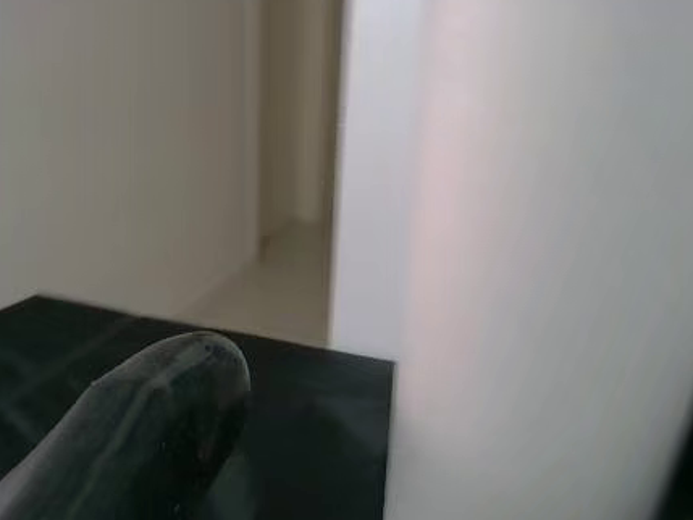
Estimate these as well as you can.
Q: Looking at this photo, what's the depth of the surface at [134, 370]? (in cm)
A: 7.7 centimeters.
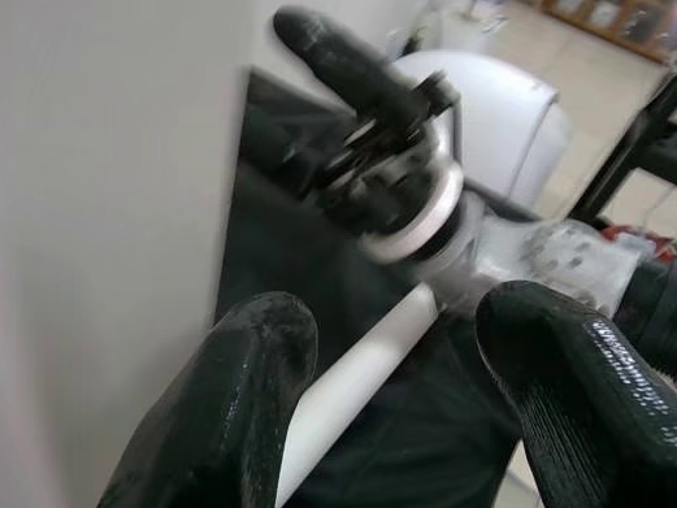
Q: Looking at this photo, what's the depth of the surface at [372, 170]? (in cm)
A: 27.7 centimeters.
